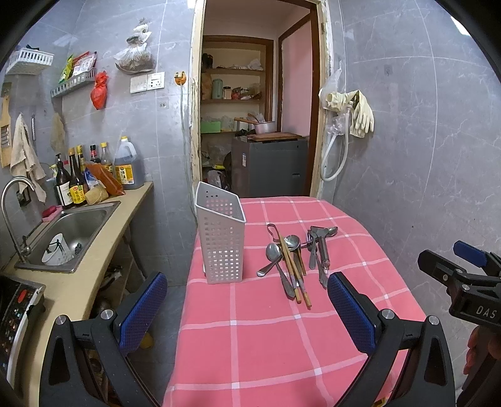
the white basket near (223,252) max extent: 19 centimetres
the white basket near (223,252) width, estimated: 7 centimetres
